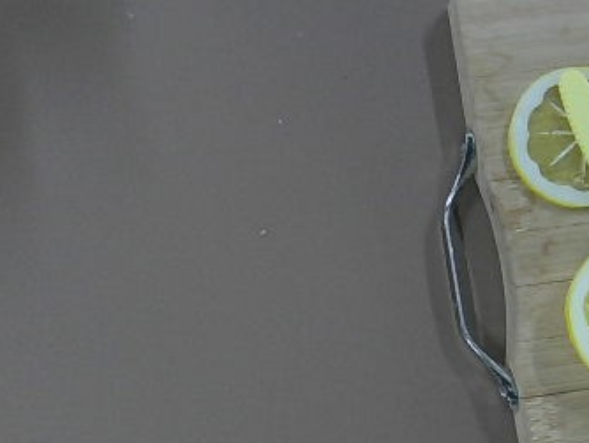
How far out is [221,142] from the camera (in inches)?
14.00

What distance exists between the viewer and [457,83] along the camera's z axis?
0.361 metres

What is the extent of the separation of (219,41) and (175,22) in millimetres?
21

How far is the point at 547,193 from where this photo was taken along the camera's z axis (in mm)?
333

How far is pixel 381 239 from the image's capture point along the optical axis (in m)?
0.348

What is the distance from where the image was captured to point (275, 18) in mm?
367

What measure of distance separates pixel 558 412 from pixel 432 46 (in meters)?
0.165

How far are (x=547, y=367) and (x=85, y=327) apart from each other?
7.45 inches

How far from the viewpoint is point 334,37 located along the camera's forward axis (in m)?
0.365

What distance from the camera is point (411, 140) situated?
14.03 inches

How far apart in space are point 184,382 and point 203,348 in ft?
0.052

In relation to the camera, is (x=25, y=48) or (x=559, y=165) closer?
(x=559, y=165)

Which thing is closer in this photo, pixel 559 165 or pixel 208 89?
pixel 559 165

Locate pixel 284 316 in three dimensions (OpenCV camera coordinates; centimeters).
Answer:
(-0.4, 4.0, 34.1)

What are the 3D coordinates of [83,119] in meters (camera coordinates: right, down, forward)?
(-0.089, -0.043, 0.357)

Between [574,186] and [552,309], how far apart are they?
51 millimetres

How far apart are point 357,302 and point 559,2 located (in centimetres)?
15.4

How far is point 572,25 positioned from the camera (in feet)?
1.153

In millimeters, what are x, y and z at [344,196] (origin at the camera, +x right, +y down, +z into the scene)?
(22, -10, 351)

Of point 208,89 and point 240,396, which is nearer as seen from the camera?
point 240,396

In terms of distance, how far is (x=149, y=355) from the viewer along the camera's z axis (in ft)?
1.108
